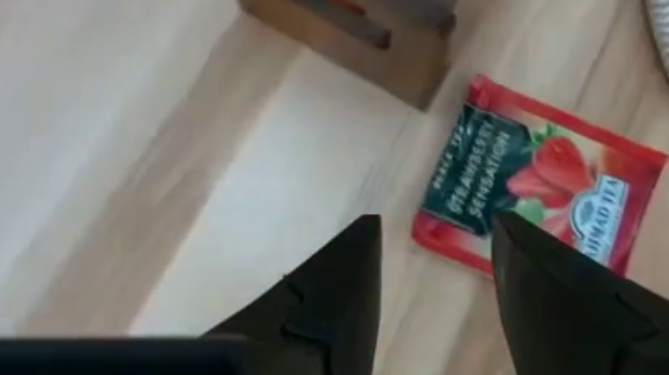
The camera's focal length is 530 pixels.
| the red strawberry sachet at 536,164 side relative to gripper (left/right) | Right. |
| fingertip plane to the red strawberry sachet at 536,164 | 3.0 in. |
